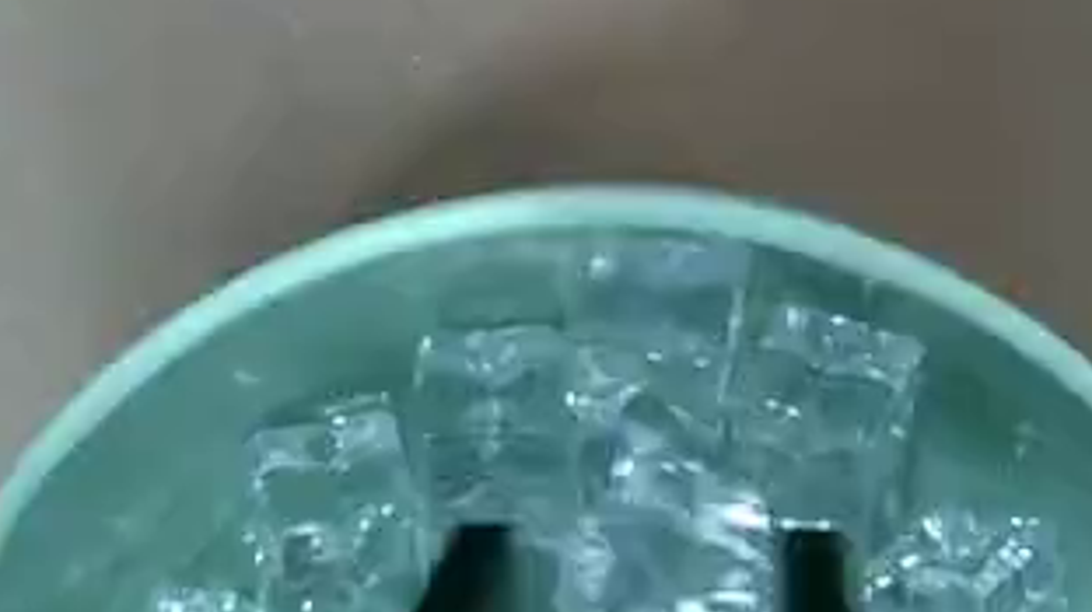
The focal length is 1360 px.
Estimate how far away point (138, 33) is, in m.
0.167
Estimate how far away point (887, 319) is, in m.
0.150
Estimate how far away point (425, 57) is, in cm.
16.9
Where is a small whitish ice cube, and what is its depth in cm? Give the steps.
Location: (341, 550)
Edges: (253, 550), (417, 514)
Size in pixels = √((417 − 253)² + (550 − 514)²) = 168 px
Real size ≈ 2.0 cm
Depth = focal length × real size ÷ size in pixels = 1360 × 2.0 ÷ 168 = 16.2 cm
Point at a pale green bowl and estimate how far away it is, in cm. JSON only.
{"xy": [106, 505], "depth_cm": 14.1}
